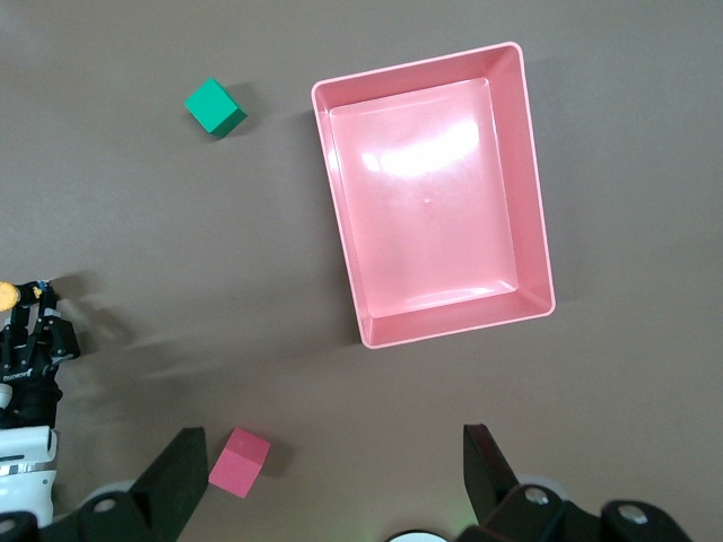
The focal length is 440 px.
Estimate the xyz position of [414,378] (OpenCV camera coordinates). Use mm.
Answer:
(74, 158, 652)

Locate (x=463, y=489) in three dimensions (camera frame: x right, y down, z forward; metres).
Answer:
(0.156, 0.341, 0.684)

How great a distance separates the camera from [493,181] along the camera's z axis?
23.58 inches

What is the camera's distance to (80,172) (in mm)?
603

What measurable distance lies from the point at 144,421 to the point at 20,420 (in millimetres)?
203

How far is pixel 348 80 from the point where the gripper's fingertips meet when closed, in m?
0.425

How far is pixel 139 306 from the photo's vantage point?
0.636m

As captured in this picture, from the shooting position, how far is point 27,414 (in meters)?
0.482

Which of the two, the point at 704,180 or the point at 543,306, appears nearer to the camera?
the point at 543,306

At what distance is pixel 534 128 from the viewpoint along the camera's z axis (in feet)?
1.933

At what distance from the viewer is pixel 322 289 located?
2.066 ft

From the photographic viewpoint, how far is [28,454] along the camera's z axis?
0.469 meters

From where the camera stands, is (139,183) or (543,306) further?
(139,183)

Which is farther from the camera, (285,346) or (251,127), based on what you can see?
(285,346)

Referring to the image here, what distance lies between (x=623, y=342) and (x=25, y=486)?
777mm

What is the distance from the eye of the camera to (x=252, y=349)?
2.120 feet

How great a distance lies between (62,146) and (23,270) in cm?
19.1

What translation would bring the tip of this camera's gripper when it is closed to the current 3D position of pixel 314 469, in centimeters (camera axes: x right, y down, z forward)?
(-6.7, 24.7, 51.6)

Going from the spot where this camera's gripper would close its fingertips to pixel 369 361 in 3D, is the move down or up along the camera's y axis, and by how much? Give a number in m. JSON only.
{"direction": "down", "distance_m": 0.072}

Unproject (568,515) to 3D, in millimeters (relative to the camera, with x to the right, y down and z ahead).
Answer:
(47, 56, 100)

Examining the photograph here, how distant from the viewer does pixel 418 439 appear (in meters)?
0.669

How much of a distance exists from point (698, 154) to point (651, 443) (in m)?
0.432

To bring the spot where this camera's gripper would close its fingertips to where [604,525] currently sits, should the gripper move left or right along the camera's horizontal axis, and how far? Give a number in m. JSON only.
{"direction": "right", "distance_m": 0.064}

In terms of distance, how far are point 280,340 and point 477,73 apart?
0.453 meters

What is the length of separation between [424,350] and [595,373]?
0.260 meters
